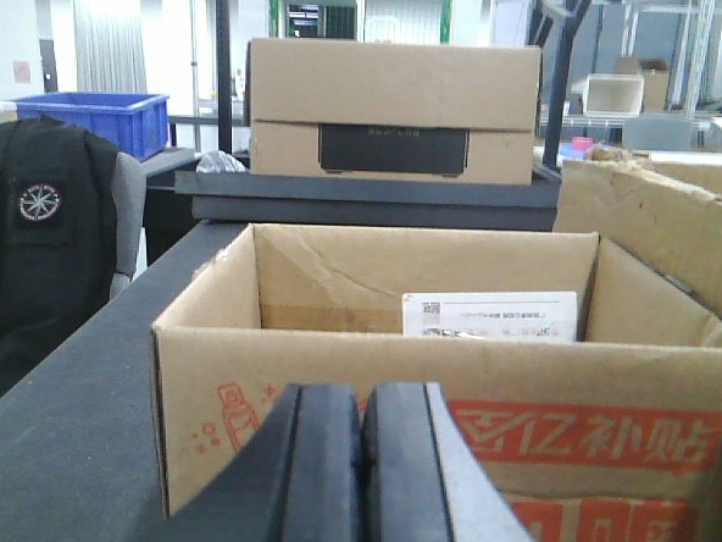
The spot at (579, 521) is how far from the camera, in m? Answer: Its depth is about 0.222 meters.
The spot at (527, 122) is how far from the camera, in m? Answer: Its depth is about 1.002 meters.
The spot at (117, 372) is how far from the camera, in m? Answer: Its depth is about 0.505 meters.
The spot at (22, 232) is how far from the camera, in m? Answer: Its depth is about 1.059 meters.
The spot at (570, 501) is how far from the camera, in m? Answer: Its depth is about 0.219 meters.
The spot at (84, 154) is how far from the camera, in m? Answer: Its depth is about 1.093 meters.
